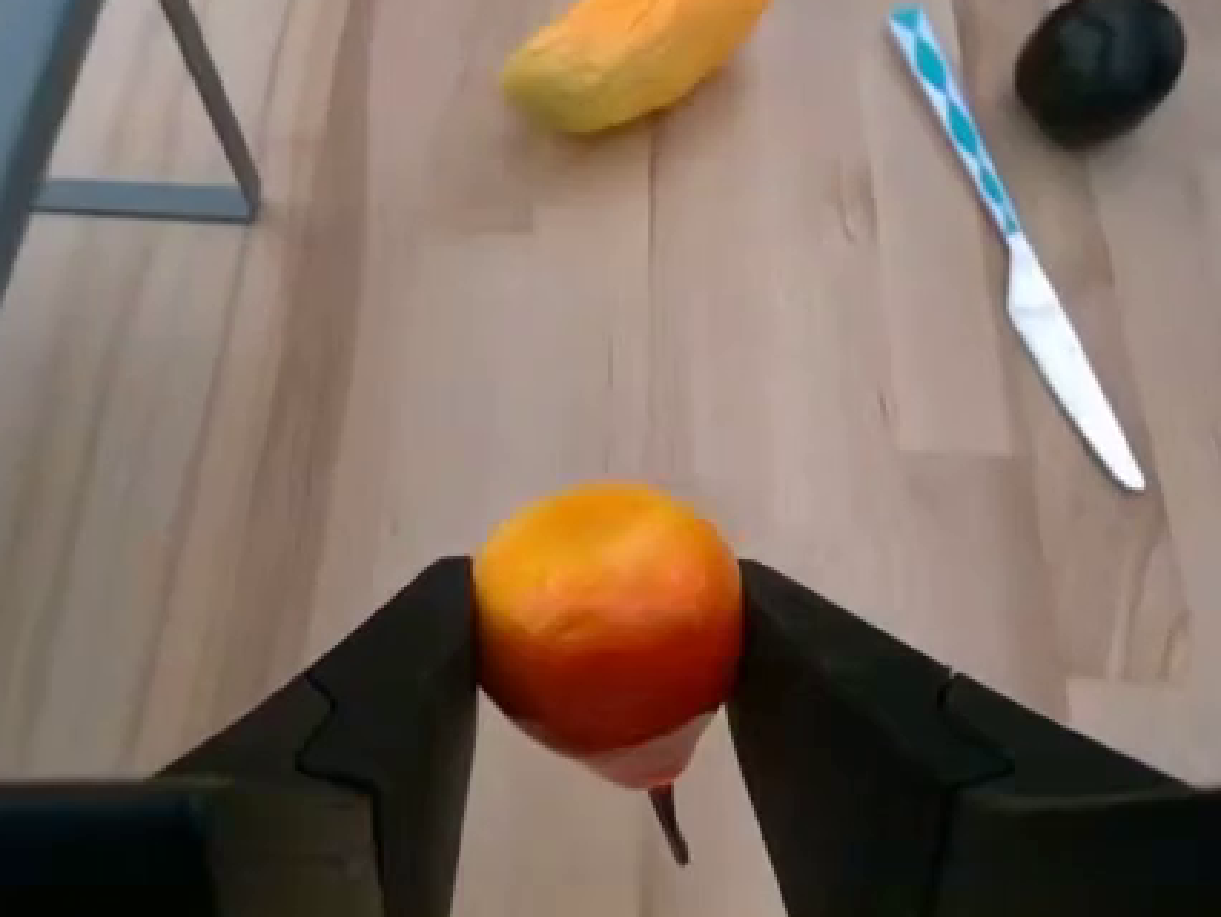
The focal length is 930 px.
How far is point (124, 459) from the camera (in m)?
0.332
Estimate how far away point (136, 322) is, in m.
0.355
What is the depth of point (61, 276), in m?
0.363
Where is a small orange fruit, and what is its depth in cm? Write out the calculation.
Position in the image: (606, 614)
Edge pixels: (477, 624), (729, 691)
Size in the image = √((729 − 477)² + (691 − 624)²) = 261 px
True size ≈ 2.6 cm
Depth = focal length × true size / size in the image = 930 × 2.6 / 261 = 9.3 cm
